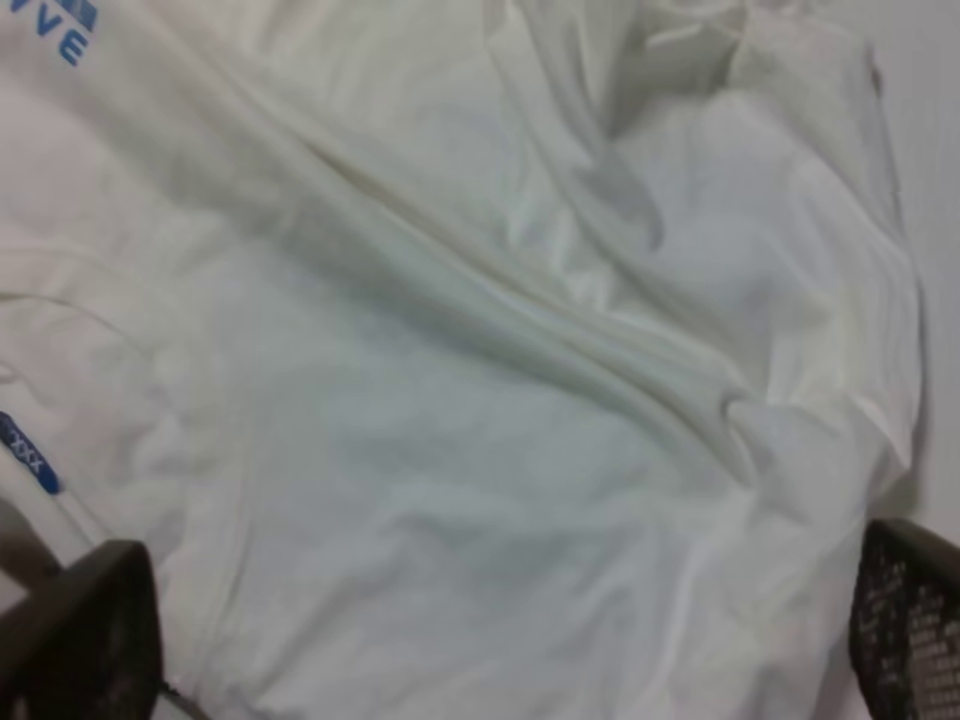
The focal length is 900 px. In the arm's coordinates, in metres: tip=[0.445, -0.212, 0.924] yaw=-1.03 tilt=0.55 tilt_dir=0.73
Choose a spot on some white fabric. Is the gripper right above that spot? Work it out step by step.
White fabric: at (471, 336)
Spot straight below the gripper: (554, 538)
Error right in the picture ~ -0.028 m
Error up in the picture ~ 0.070 m
Picture right, in the arm's axes = (cos(yaw), sin(yaw)) = (cos(-1.03), sin(-1.03)) = (0.515, -0.857)
Picture up, in the arm's axes = (-sin(yaw), cos(yaw)) = (0.857, 0.515)
Move = error right * picture right + error up * picture up = -0.028 * (0.515, -0.857) + 0.070 * (0.857, 0.515) = (0.046, 0.060) m
Goal = tip + move = (0.445, -0.212) + (0.046, 0.060) = (0.491, -0.152) m
Length of the move = sqrt(0.046**2 + 0.060**2) = 0.076 m
Lined up (within 0.02 m)? 0.076 >= 0.02, so no
